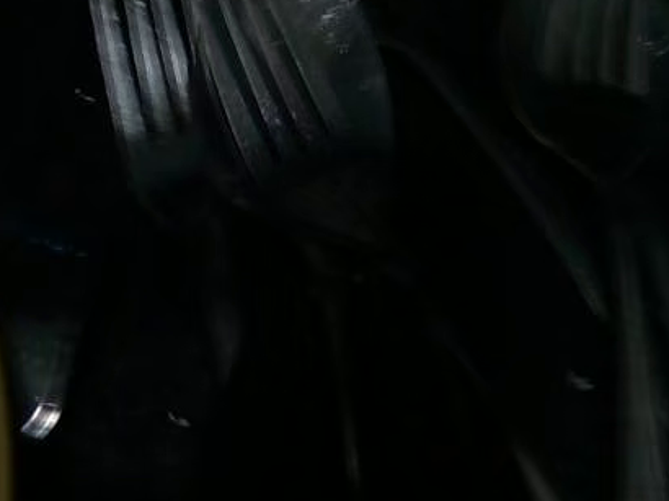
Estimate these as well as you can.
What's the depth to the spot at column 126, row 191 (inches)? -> ~4.6 inches.
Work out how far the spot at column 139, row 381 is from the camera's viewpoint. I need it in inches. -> ~4.1 inches.
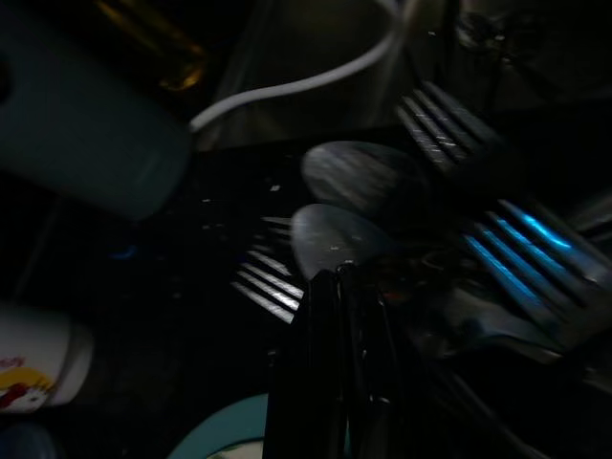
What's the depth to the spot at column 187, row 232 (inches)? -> ~12.8 inches.
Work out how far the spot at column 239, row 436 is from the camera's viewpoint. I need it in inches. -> ~7.5 inches.
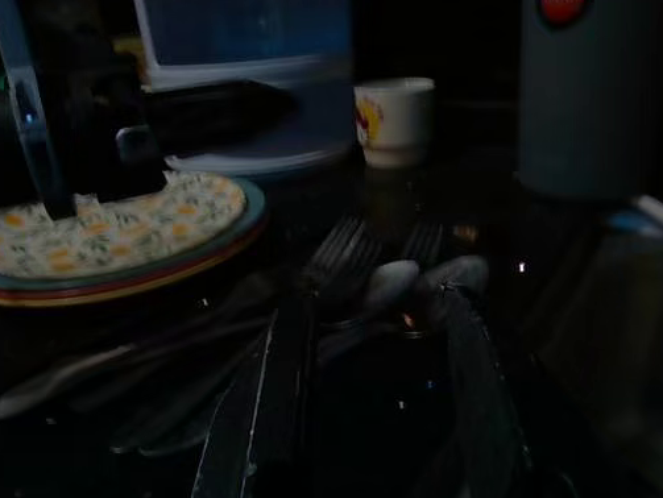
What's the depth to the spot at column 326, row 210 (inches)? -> ~18.4 inches.
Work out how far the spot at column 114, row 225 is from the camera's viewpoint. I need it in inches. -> ~15.2 inches.
